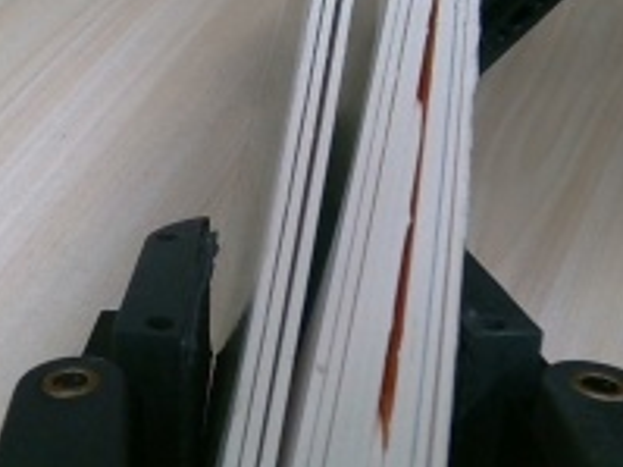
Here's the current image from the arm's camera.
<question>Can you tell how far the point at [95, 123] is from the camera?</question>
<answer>21.9cm</answer>
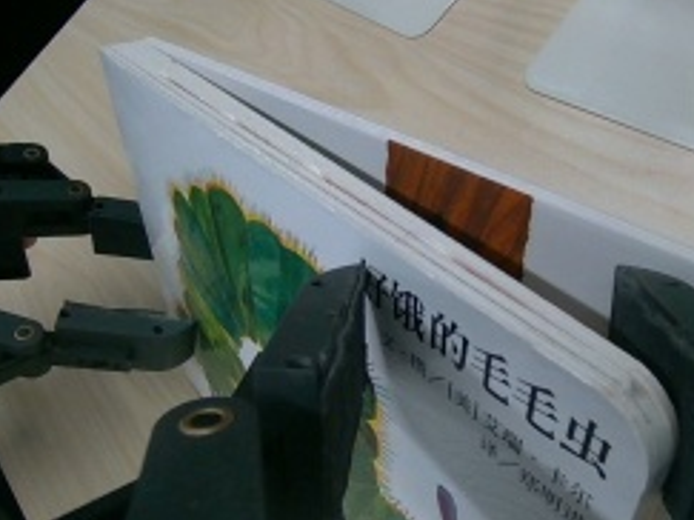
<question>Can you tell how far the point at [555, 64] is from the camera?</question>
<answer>24.0cm</answer>
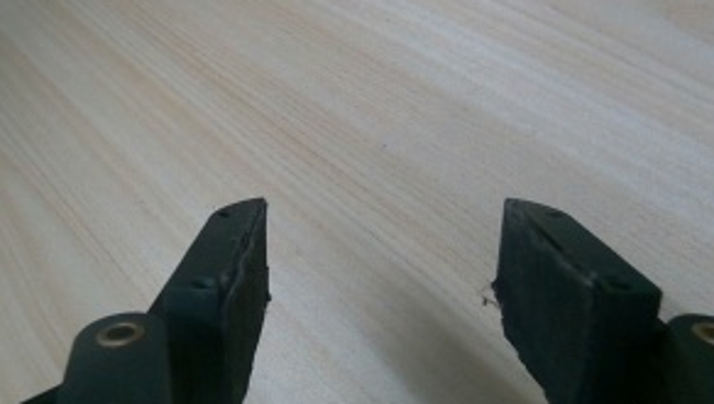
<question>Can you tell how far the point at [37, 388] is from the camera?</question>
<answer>16.5cm</answer>
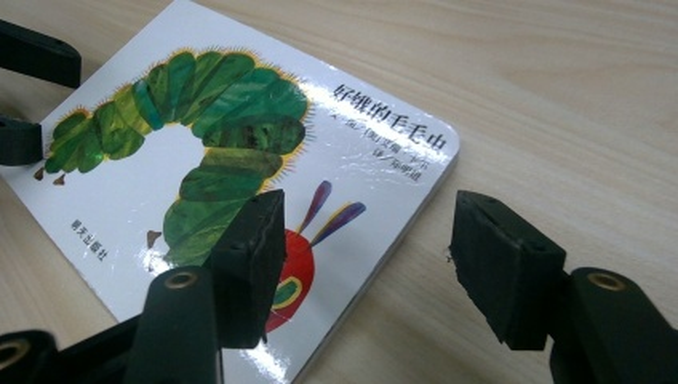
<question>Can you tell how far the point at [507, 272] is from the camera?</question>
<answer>6.9cm</answer>
